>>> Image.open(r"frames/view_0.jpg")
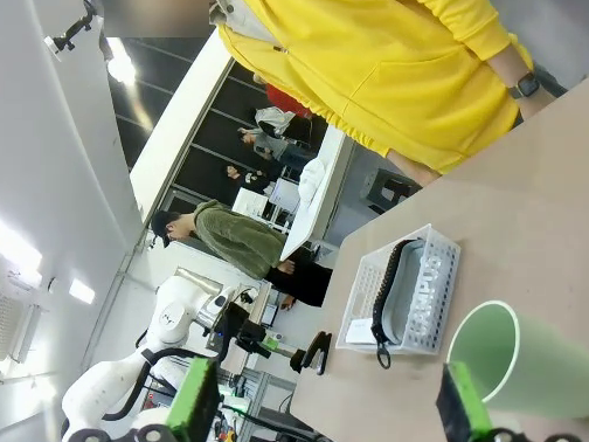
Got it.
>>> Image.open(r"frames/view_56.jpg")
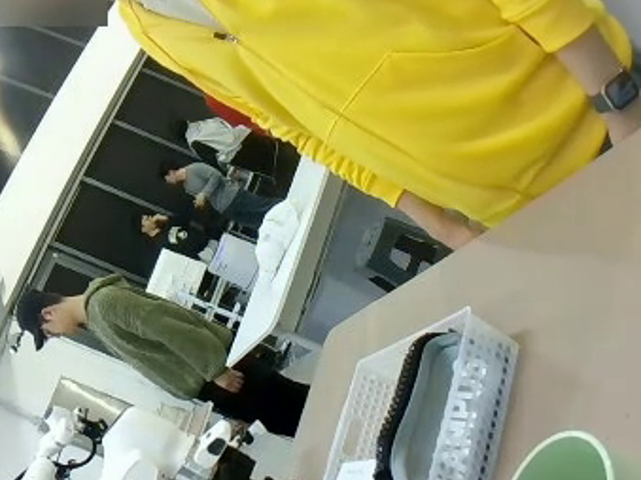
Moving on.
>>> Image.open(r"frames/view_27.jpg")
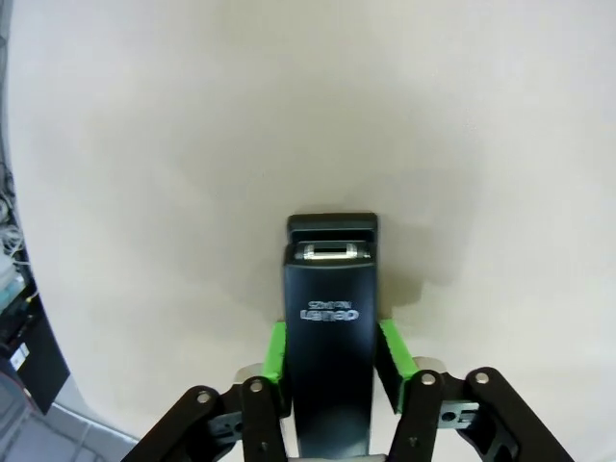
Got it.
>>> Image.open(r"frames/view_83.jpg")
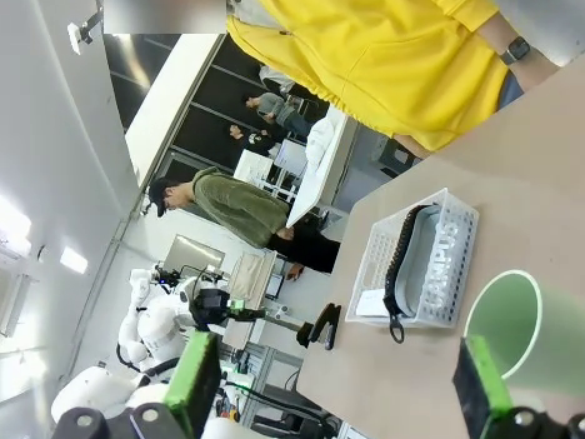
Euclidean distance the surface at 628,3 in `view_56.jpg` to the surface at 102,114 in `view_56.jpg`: 477 cm
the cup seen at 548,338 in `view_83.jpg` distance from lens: 26 cm
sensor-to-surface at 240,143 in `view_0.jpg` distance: 606 cm
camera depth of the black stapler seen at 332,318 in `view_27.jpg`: 10 cm
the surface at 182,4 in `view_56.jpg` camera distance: 81 cm
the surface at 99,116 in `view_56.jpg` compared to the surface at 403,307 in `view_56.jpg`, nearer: the surface at 403,307 in `view_56.jpg`
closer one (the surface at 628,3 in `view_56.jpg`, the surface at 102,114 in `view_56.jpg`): the surface at 628,3 in `view_56.jpg`
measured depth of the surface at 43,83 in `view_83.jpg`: 242 cm
